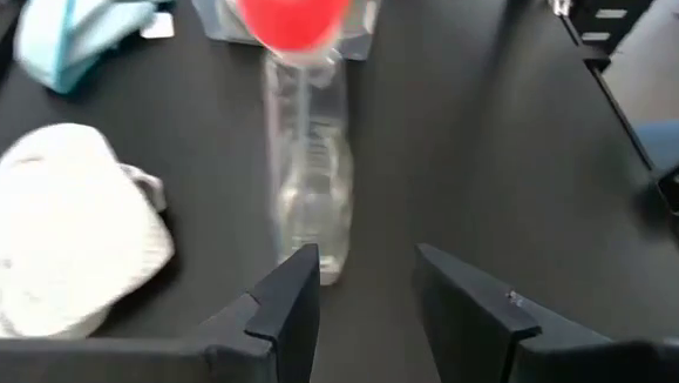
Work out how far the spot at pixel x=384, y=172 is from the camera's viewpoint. 38.9 cm
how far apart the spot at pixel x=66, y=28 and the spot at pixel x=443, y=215 45.2 cm
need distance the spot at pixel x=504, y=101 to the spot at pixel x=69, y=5 50.8 cm
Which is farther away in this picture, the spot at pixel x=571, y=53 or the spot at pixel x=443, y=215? the spot at pixel x=571, y=53
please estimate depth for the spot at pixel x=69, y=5 42.3 cm
